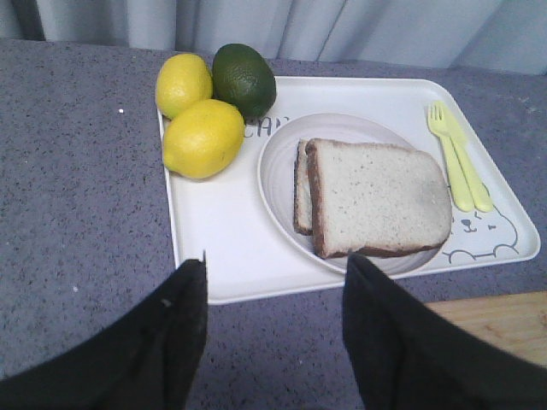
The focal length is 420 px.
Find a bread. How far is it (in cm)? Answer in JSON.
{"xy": [380, 198], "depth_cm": 37.9}
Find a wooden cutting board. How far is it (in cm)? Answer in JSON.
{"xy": [509, 322], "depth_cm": 37.4}
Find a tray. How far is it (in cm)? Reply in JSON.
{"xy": [220, 221], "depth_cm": 38.2}
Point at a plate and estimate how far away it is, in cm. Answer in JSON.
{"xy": [343, 127], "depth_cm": 48.7}
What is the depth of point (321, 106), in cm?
50.0
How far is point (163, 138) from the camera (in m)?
0.375
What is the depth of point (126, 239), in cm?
35.4
